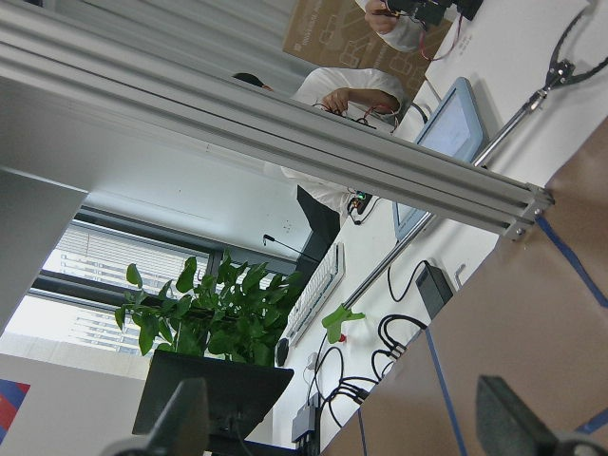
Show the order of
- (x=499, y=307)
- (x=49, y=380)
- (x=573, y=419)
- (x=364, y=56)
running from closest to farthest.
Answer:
(x=573, y=419) → (x=499, y=307) → (x=49, y=380) → (x=364, y=56)

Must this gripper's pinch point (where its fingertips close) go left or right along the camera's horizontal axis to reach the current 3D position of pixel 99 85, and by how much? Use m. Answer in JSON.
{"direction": "left", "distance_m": 0.199}

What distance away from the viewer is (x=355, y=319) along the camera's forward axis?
3.404 ft

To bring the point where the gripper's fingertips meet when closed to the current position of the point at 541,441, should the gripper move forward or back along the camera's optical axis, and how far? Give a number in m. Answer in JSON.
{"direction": "back", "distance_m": 0.051}

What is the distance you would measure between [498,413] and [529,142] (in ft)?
2.07

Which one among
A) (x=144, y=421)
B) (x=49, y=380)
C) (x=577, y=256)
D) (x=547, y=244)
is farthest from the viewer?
(x=49, y=380)

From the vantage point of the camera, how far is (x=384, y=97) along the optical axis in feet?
4.71

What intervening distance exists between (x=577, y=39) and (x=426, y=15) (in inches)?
16.62

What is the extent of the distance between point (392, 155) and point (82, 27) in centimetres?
30.6

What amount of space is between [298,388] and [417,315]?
65.5 centimetres

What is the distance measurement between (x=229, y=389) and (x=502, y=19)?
3.194 feet

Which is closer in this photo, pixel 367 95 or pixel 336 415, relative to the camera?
pixel 336 415

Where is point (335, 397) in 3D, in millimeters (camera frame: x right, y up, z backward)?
(62, -400, -1020)

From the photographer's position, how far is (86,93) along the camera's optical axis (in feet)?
1.31

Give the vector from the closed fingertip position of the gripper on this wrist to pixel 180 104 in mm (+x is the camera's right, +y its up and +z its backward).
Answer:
(-131, 172, -248)

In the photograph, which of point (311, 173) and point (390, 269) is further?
point (390, 269)

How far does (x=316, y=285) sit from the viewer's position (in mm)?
1345

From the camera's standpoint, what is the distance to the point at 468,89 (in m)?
0.82

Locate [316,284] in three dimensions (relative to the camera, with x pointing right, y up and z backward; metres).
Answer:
(0.024, -0.182, -1.349)

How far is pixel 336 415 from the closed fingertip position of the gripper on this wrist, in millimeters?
912

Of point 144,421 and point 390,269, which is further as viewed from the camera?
point 144,421

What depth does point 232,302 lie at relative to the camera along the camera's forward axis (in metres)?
2.95

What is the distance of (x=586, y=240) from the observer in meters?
0.43

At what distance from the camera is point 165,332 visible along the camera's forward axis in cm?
281.9

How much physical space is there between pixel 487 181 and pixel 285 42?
242.8cm

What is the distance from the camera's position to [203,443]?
0.14 metres

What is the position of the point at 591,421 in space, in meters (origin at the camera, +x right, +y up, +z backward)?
(0.247, -0.172, -0.381)
